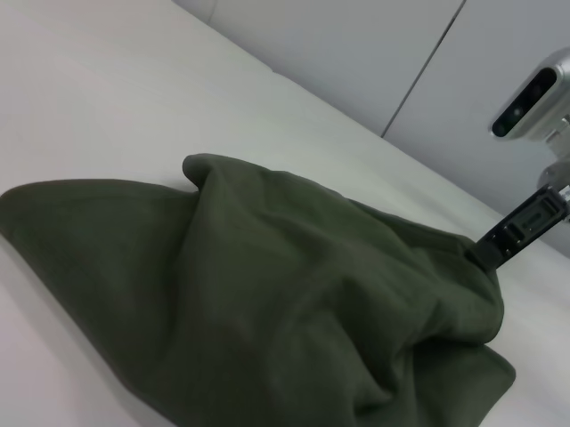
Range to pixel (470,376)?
The depth is 34.6 cm.
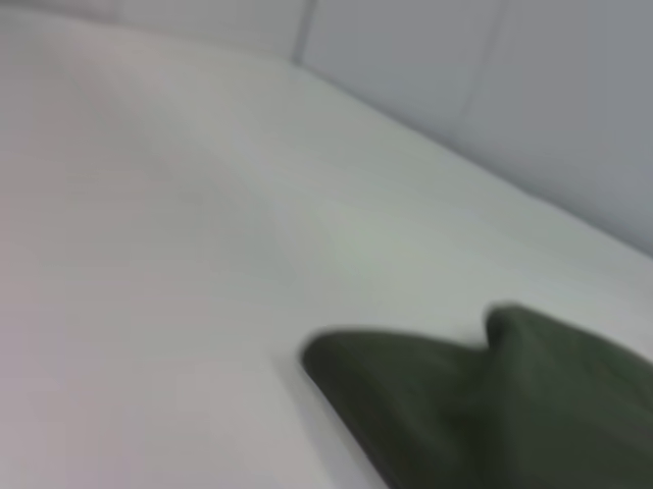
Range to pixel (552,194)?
The depth is 96.6 cm.
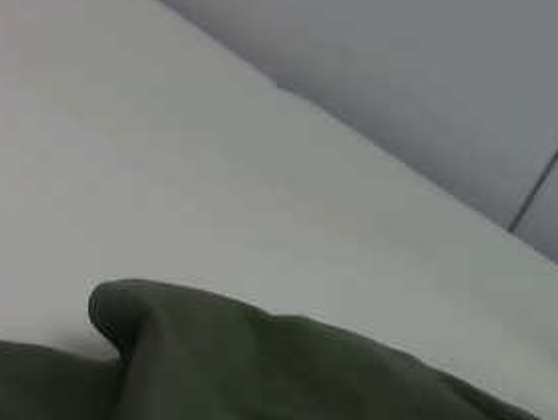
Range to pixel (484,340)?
The depth is 66.1 cm.
